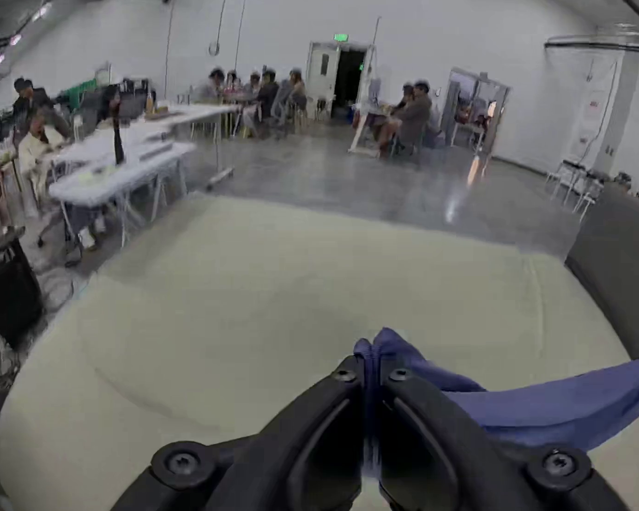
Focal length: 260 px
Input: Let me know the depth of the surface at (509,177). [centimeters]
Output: 447.9 centimeters.
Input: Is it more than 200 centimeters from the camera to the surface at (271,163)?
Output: Yes
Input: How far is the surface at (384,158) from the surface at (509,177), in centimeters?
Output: Around 308.2 centimeters, point to point.
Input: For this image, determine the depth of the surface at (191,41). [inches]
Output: Roughly 204.7 inches from the viewpoint.
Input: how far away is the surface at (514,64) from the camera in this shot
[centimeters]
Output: The camera is 409.3 centimeters from the surface at (514,64).
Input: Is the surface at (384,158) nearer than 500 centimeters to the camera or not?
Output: Yes
